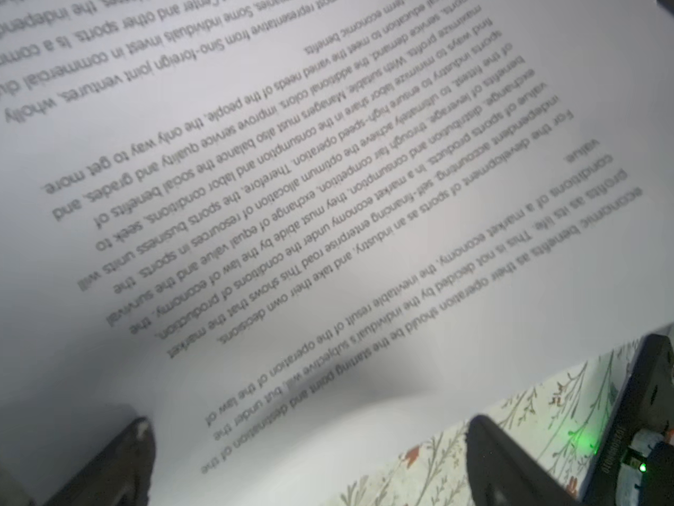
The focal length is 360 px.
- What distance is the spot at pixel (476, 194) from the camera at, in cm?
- I'd estimate 12.7 centimetres.
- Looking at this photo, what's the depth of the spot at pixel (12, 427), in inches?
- Its depth is about 3.1 inches.
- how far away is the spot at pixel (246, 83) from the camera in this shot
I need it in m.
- The spot at pixel (246, 83) sits about 0.101 metres away.
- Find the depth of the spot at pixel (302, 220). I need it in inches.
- Roughly 4.4 inches from the viewpoint.
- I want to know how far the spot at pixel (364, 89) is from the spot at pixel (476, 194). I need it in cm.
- roughly 5.1 centimetres
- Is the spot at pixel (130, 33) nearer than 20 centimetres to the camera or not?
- Yes
